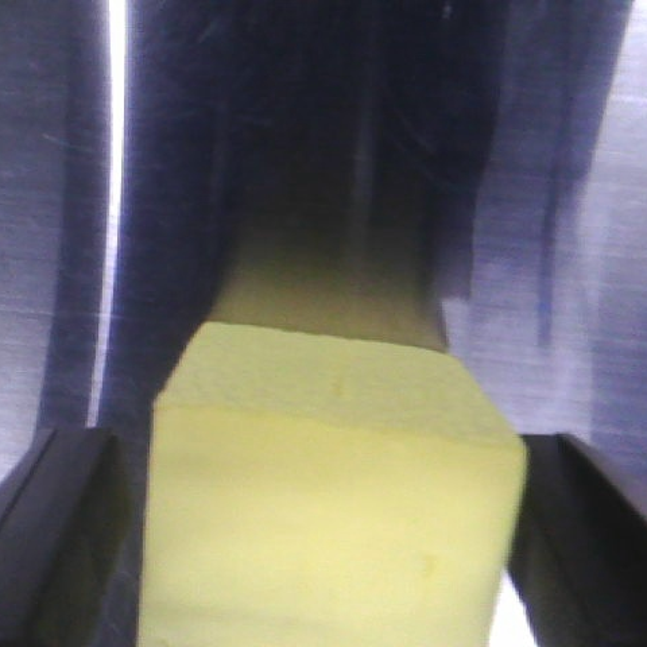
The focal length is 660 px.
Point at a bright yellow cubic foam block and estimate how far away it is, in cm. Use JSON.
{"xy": [337, 477], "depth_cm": 9.9}
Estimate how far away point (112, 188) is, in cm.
15.1
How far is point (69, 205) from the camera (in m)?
0.15
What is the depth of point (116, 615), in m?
0.17
